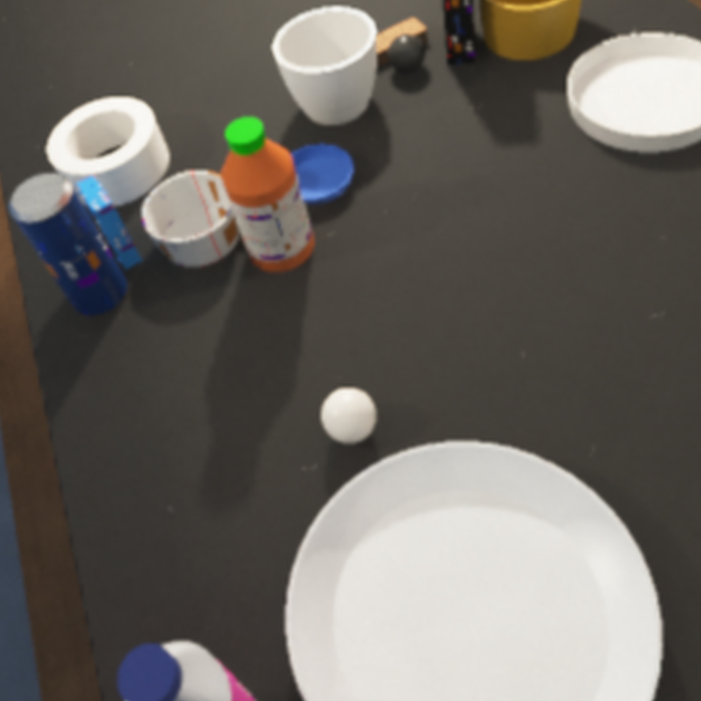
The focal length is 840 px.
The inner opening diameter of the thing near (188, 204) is 83 millimetres.
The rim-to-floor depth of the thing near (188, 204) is 40 millimetres.
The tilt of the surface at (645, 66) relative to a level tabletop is 1°.
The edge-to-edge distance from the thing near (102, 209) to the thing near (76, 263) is 8 millimetres.
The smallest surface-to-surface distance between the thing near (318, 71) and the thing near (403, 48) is 24 millimetres.
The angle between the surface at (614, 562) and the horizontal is 38°.
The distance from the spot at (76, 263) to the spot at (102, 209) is 59 millimetres.
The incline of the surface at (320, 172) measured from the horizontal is 1°.
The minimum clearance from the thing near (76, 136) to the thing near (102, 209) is 42 millimetres.
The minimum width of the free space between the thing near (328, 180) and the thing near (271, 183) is 16 millimetres.
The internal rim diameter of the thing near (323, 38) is 93 millimetres.
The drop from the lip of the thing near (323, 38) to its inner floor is 78 millimetres.
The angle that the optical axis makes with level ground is 55°.
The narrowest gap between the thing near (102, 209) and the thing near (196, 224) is 17 millimetres.
